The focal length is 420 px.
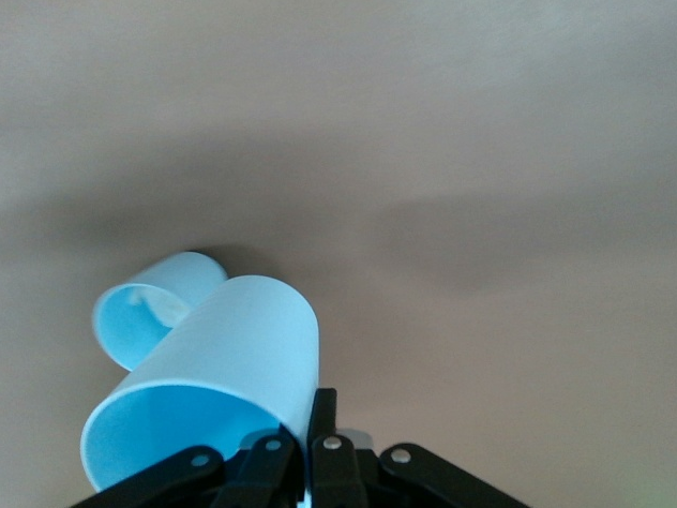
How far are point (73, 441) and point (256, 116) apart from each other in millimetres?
391

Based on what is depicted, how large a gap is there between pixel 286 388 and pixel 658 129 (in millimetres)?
310

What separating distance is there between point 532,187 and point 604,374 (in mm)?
187

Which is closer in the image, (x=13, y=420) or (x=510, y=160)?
(x=510, y=160)

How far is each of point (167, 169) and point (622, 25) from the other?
1.080ft

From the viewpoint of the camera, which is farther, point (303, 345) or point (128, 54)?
point (128, 54)

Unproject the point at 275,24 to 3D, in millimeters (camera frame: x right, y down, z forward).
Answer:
(-42, -155, 280)

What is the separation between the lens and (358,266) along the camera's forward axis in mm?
341

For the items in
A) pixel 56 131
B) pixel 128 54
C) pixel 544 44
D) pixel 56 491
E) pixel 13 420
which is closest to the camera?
pixel 544 44

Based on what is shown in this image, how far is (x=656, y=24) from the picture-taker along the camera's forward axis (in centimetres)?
26.0

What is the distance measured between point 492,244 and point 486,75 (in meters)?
0.124

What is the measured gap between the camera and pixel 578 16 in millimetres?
263

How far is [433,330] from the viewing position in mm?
358

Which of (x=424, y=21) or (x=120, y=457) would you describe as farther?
(x=424, y=21)

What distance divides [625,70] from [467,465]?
0.365 meters

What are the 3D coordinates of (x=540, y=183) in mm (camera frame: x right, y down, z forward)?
(149, -52, 304)

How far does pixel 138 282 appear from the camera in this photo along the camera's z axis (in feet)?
0.891

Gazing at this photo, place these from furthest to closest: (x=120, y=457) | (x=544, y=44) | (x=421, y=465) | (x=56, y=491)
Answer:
(x=56, y=491)
(x=544, y=44)
(x=120, y=457)
(x=421, y=465)

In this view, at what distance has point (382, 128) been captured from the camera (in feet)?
0.981

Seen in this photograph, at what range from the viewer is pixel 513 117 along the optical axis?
288mm

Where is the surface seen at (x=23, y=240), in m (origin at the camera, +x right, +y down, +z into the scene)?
(-0.268, -0.011, 0.351)

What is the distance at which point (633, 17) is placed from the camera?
0.260 meters

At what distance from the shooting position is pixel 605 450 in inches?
15.33
